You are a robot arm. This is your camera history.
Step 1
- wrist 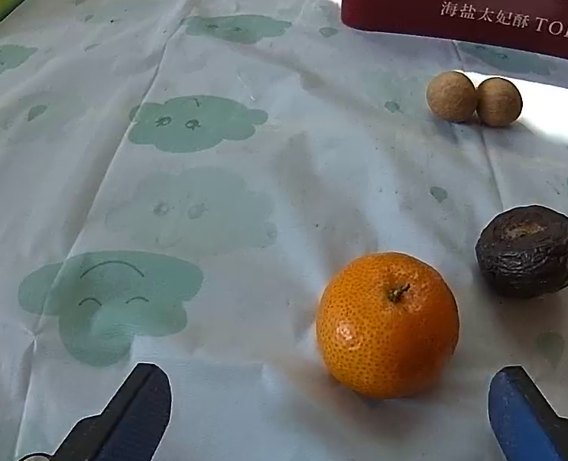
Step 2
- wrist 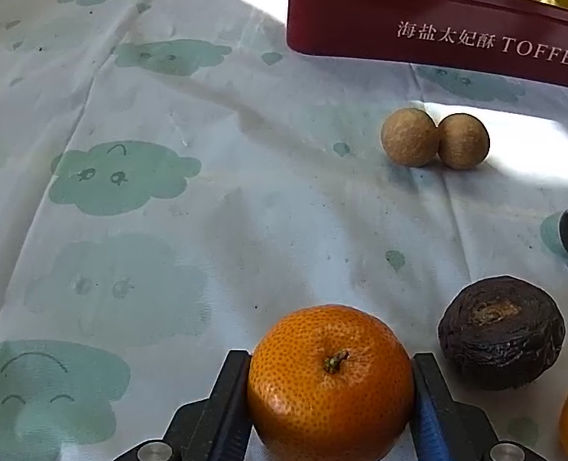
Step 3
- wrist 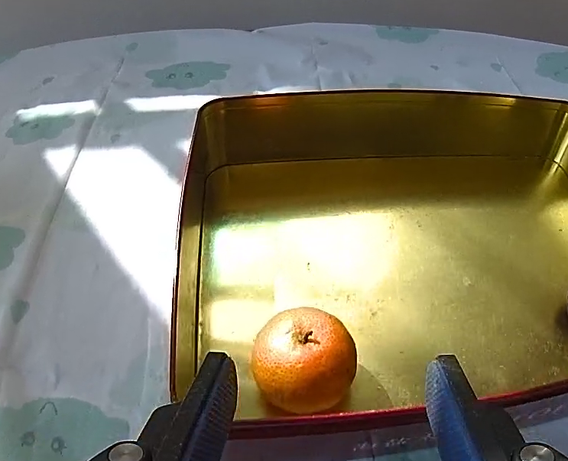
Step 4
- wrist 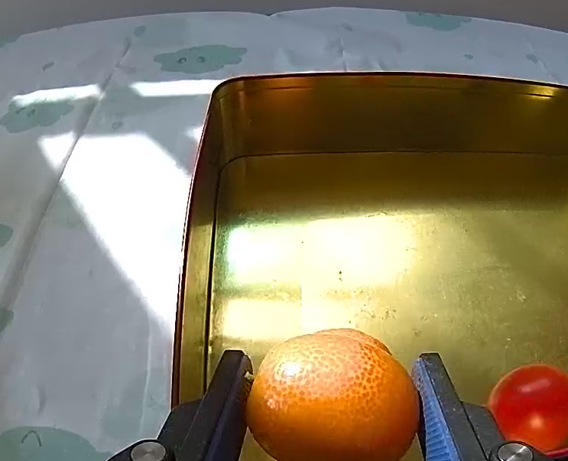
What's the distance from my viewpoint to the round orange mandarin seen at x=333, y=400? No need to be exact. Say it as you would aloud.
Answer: ninety-six millimetres
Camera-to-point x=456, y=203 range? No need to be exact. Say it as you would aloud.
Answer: two hundred twenty-two millimetres
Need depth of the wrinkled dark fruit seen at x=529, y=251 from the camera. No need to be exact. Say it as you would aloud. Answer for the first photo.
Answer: one hundred thirty millimetres
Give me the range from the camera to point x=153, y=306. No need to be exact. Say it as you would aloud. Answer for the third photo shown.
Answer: two hundred nineteen millimetres
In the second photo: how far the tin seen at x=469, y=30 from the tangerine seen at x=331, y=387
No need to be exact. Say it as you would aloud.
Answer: two hundred fourteen millimetres
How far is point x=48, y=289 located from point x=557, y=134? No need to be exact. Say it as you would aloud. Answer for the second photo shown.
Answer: two hundred forty-five millimetres
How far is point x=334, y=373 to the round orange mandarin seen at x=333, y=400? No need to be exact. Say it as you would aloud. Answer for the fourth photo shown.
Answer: six millimetres
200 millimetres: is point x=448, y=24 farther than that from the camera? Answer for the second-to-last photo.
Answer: yes
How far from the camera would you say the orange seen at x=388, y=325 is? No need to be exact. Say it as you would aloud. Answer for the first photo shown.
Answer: one hundred fifteen millimetres
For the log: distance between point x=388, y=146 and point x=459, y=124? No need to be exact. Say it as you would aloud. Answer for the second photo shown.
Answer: thirty-two millimetres
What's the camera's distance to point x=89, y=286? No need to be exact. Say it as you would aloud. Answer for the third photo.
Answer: two hundred twenty-eight millimetres
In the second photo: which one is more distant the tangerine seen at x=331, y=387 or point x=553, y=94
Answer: point x=553, y=94
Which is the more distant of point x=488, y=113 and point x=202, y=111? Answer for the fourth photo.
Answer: point x=202, y=111
